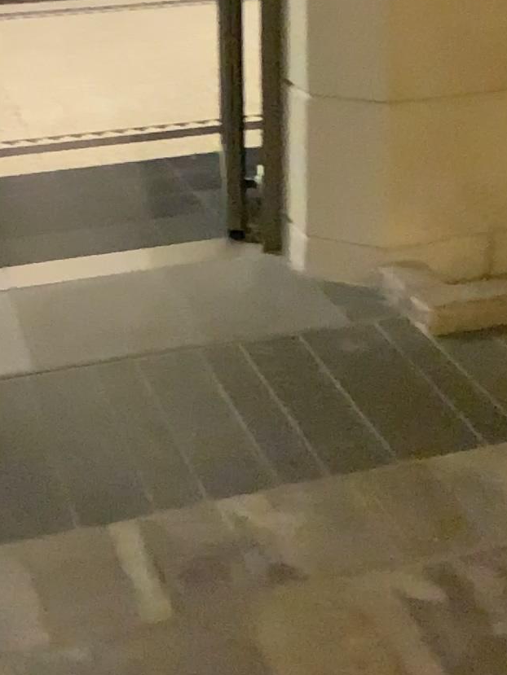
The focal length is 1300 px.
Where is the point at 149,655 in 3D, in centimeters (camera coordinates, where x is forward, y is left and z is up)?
(217, 17, -51)

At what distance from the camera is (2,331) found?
10.5 ft

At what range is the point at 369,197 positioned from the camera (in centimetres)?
333

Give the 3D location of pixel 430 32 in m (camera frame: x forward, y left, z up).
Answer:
(3.17, -0.44, 0.76)

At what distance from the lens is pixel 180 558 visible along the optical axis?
2.40 m

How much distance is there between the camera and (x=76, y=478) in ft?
8.62

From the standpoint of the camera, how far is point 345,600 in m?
2.29

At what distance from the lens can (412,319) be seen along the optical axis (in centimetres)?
323

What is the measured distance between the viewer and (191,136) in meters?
4.65

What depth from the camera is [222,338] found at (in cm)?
316

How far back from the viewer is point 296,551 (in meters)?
2.42
